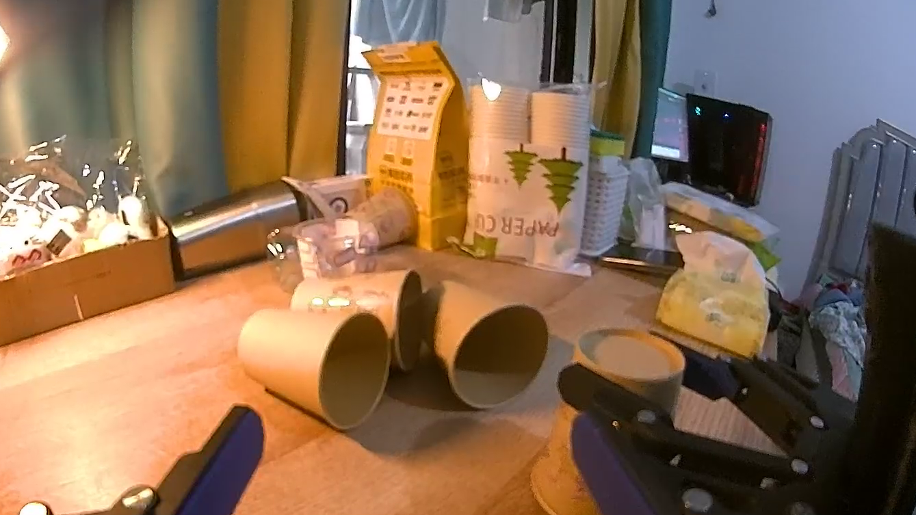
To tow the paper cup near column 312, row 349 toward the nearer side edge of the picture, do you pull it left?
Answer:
yes
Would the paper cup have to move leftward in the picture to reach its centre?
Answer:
no
